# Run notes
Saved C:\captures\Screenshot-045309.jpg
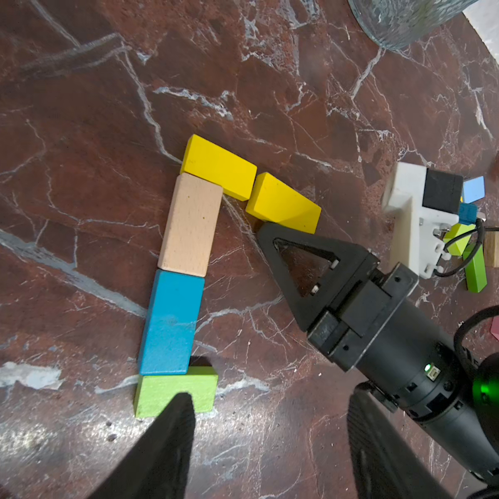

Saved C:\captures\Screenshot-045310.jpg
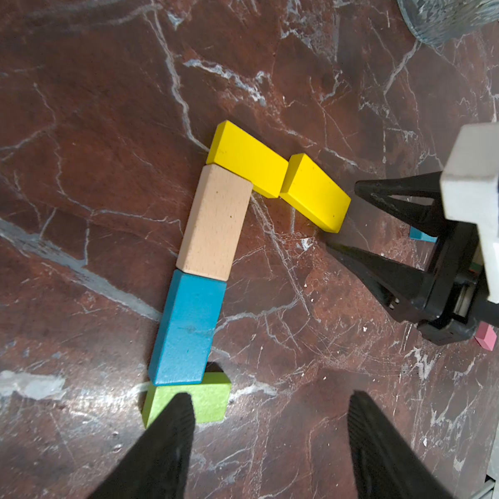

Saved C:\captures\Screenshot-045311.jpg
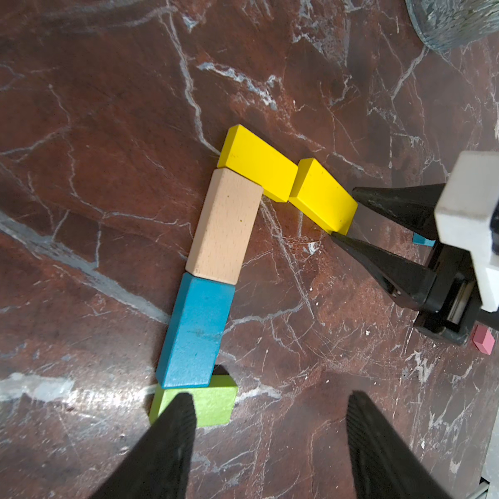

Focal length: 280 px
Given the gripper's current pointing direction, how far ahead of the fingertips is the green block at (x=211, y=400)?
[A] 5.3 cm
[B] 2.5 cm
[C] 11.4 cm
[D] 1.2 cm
A
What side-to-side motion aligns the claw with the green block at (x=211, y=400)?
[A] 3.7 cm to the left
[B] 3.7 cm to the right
A
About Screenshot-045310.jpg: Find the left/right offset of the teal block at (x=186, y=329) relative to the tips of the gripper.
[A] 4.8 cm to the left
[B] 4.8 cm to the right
A
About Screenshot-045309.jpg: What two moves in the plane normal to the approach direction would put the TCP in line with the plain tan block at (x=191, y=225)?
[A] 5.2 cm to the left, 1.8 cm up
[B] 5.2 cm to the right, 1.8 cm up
A
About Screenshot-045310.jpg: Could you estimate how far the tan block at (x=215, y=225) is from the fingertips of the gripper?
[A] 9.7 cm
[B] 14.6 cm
A
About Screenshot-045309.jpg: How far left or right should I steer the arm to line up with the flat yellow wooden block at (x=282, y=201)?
0.9 cm to the right
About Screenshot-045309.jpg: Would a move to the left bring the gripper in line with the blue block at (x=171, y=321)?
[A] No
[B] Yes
B
